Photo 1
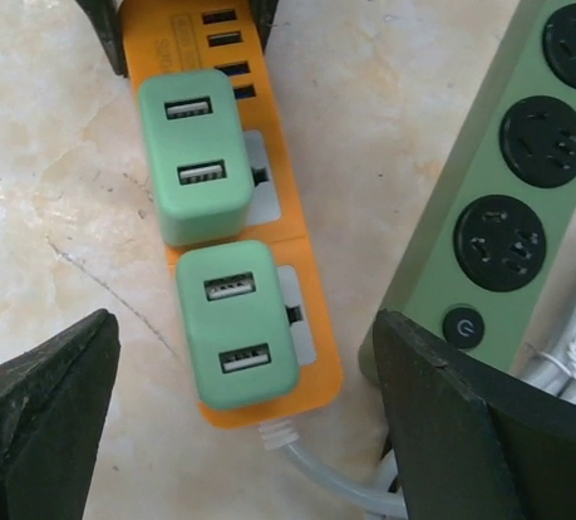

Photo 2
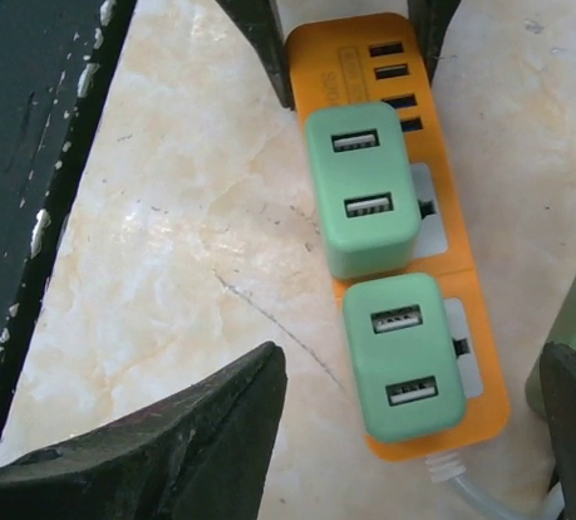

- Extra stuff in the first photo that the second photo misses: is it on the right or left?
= right
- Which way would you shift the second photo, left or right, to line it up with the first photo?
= left
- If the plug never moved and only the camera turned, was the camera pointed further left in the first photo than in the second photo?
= no
